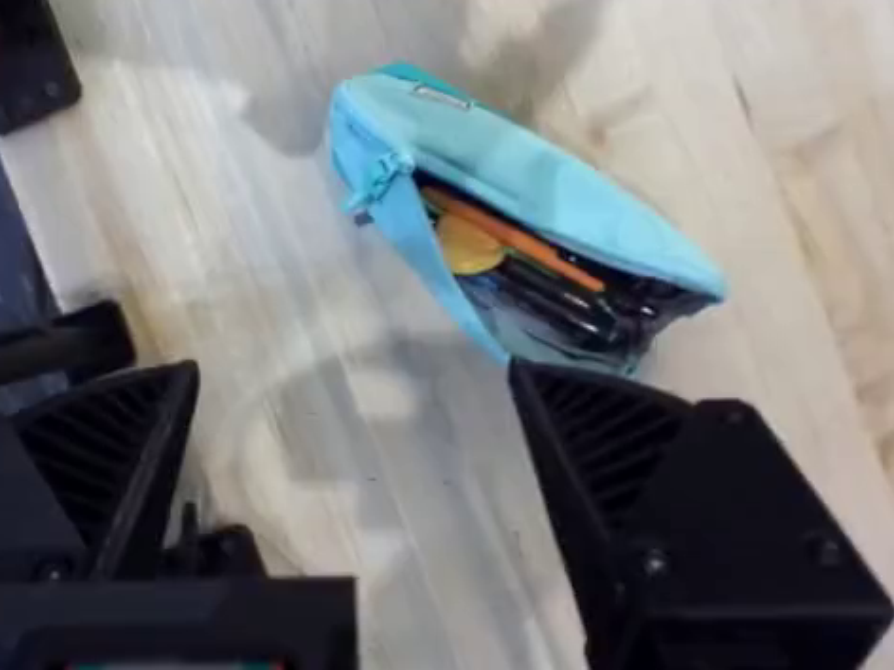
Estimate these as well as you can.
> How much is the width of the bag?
4.1 inches.
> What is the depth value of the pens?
15.0 inches.
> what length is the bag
8.7 inches.
